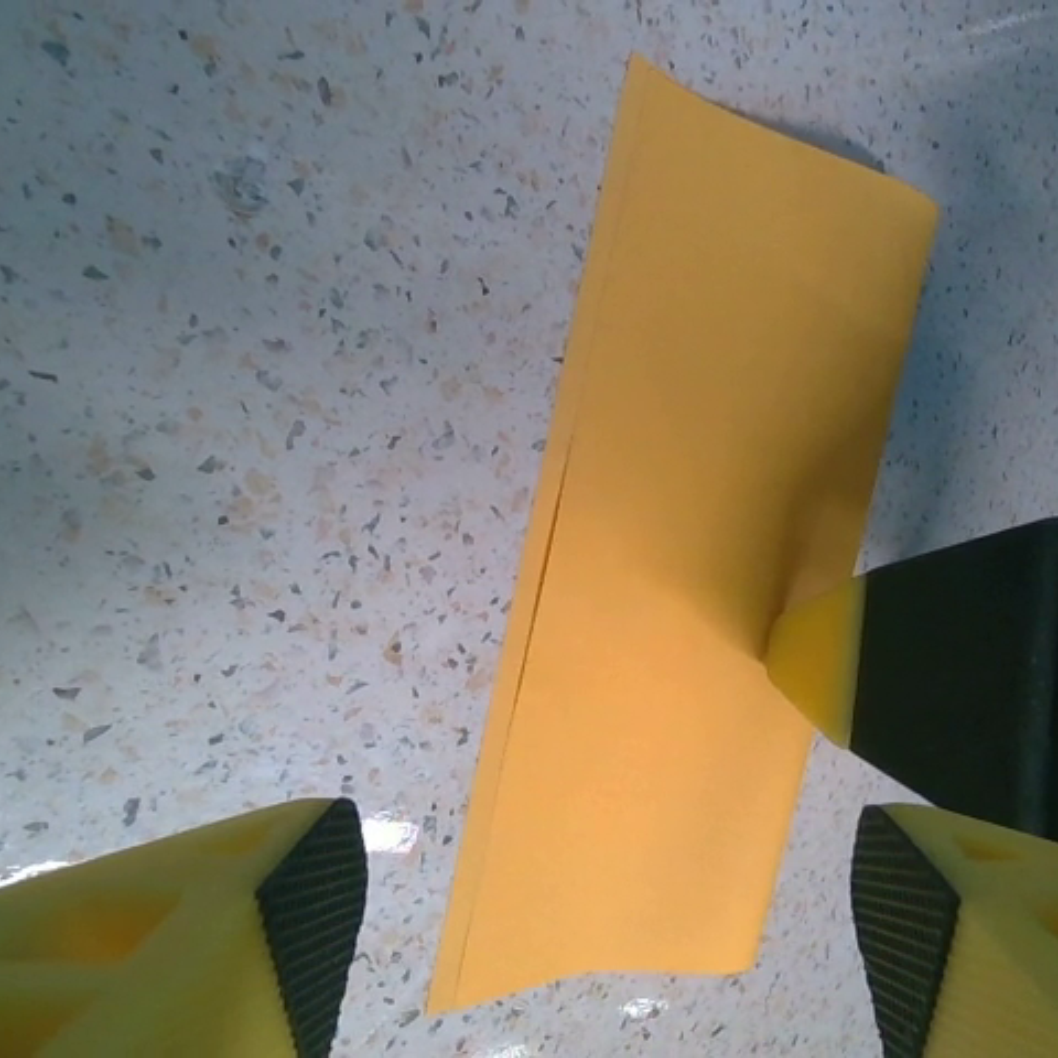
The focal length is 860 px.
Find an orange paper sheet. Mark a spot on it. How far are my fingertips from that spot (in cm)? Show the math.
Where the fingertips would meet: at (606, 843), depth ≈ 9.3 cm
Orange paper sheet: at (750, 287), depth ≈ 19.9 cm
Forward = object depth - fingertip depth = 19.9 - 9.3 = 10.6 cm
Right of the fingertips ≈ 3.5 cm
Down from the fingertips ≈ -9.0 cm
Straight-line distance = √(forward² + right² + down²) = √(10.6² + 3.5² + (-9.0)²) = 14.3 cm
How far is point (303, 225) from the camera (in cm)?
13.0
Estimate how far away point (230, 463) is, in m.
0.129
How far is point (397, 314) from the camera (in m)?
0.143
